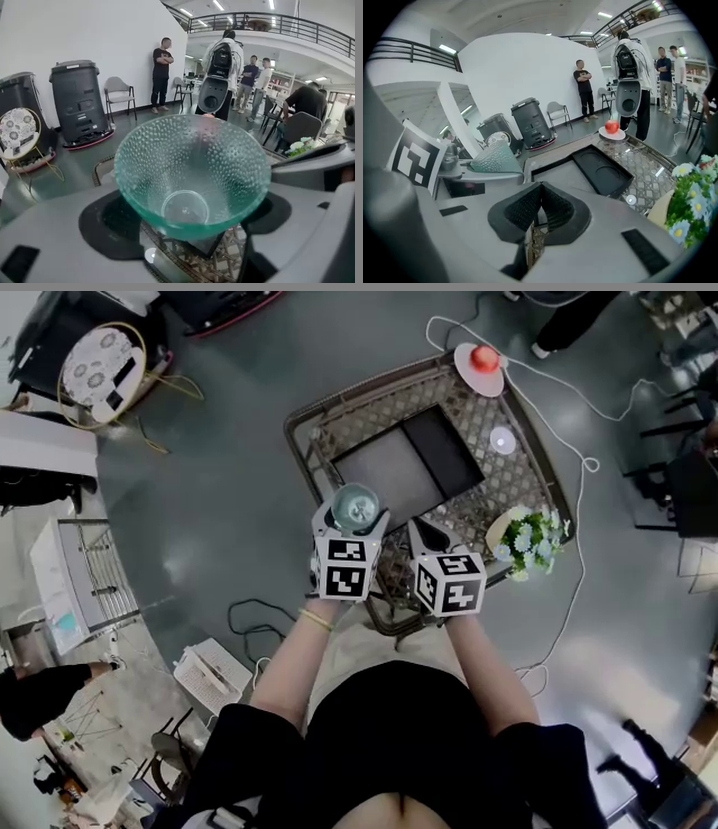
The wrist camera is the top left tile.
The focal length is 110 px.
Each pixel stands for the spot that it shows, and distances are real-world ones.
Now find how far the point at 93,79 is from the point at 95,108. Tell me briefly.
roughly 0.34 metres
Would you say the cup at pixel 191,158 sits under 0.21 metres away from the camera? Yes or no?
Yes.
Who's closer to the camera, the point at 95,108 or the point at 136,38? Answer in a sentence.
The point at 95,108 is closer to the camera.
depth from camera for the point at 93,79
Tell me briefly.
Looks like 1.00 metres.
Please compute the straight-line distance between the cup at pixel 191,158 and the point at 144,107. Tell me briefly.
About 2.63 metres, straight-line.
What's farther from the viewpoint: the point at 141,87 or the point at 174,66? Answer in a sentence.
I'd go with the point at 174,66.
Ranking the point at 144,107 and the point at 110,69 by distance from the camera, which comes out farther? Answer in a sentence.
The more distant is the point at 144,107.
